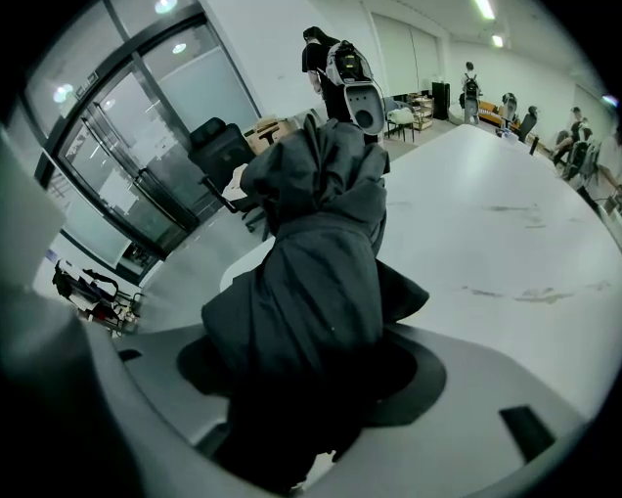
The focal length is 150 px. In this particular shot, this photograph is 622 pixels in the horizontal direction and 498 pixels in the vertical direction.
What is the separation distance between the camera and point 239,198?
901 mm

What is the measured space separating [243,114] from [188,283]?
2.20 metres

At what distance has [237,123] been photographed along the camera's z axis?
1.44 metres

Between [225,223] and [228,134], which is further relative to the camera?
[225,223]

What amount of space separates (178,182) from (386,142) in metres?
3.20

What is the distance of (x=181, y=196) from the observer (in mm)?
1577

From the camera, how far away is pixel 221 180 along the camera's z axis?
111.9 cm

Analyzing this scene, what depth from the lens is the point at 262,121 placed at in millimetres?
1227

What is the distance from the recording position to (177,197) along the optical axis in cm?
155.4

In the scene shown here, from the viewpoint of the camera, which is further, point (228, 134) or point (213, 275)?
point (213, 275)

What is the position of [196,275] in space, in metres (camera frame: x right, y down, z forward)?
(-1.300, 0.306, 1.412)

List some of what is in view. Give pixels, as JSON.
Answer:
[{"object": "folded umbrella", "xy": [320, 292]}]

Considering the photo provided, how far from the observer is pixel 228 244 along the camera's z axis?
150.8cm

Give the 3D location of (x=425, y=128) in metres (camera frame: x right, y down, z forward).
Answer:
(2.540, -2.628, 2.180)

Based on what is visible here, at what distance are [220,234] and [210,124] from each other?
120.1cm

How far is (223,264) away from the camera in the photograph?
1371mm

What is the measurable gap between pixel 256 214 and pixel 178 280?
1335 mm

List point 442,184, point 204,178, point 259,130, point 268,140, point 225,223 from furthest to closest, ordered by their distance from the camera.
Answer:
point 225,223 → point 259,130 → point 268,140 → point 204,178 → point 442,184
